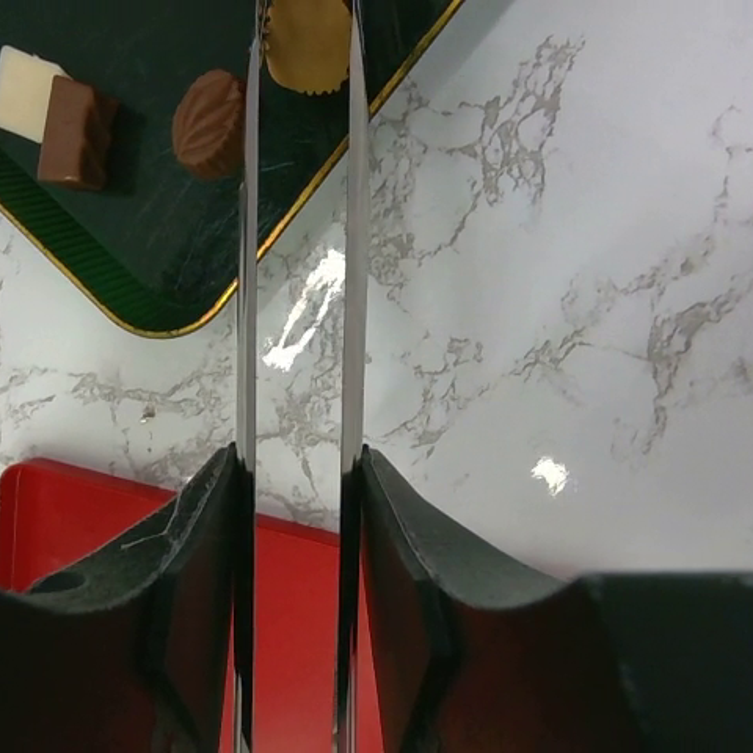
to avoid bumping into the brown chocolate near 209,110, should the gripper go left or right?
(A) right
(B) left
Answer:
(A)
vertically in the picture, does the tray near 146,247 go down or up to reach the brown chocolate near 209,110?
(A) up
(B) down
Answer:
(A)
which way from the jaws is the tray near 146,247 in the image, right or left?
(A) right
(B) left
Answer:
(B)
